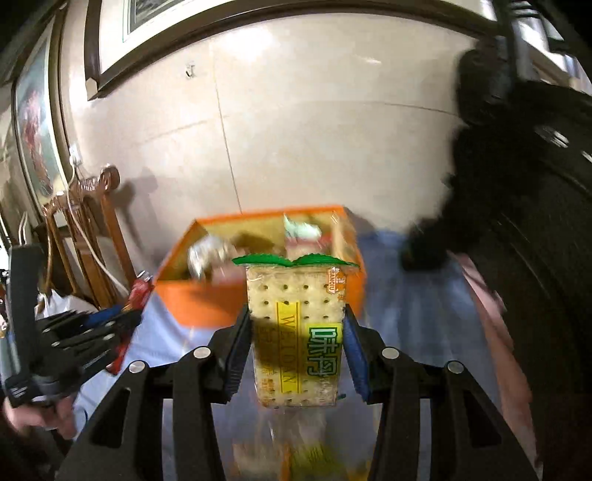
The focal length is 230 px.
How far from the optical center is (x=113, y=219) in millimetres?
444

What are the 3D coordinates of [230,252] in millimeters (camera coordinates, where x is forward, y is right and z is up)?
(409, -124, 0)

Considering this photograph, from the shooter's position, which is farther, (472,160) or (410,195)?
(410,195)

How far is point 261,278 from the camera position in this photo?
10.3cm

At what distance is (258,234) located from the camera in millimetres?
495

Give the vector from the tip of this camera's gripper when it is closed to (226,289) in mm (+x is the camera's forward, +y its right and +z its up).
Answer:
(175, -99, -15)

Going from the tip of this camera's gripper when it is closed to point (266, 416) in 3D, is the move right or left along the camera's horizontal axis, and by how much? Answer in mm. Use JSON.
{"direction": "left", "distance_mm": 43}

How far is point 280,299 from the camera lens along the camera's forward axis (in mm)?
103

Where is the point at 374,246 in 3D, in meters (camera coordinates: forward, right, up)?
(0.490, 0.174, 0.013)

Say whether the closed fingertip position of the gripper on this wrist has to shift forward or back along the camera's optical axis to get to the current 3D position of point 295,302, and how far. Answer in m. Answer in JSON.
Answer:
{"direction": "back", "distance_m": 0.027}

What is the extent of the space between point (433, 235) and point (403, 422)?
1.353 feet

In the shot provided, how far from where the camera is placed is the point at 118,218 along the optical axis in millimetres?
601

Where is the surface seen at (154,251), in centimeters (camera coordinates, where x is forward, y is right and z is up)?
(65.2, -47.6, 0.2)

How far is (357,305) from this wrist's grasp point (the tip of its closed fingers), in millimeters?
232

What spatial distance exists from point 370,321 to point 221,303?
243 mm

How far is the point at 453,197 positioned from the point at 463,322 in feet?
0.738

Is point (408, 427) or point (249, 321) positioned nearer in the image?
point (408, 427)

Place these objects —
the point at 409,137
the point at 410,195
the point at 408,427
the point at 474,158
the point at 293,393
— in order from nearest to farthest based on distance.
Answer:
the point at 408,427, the point at 293,393, the point at 474,158, the point at 409,137, the point at 410,195

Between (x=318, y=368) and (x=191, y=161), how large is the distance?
0.514 meters

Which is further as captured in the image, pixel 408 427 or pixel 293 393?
pixel 293 393

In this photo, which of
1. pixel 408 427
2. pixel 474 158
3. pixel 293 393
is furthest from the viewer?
pixel 474 158

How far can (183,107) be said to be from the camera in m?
0.378

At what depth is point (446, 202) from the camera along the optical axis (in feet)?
1.102

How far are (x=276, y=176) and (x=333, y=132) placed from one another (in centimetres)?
15.0

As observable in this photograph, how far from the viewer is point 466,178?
0.300 m

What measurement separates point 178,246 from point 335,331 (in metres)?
0.394

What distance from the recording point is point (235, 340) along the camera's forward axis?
0.083 meters
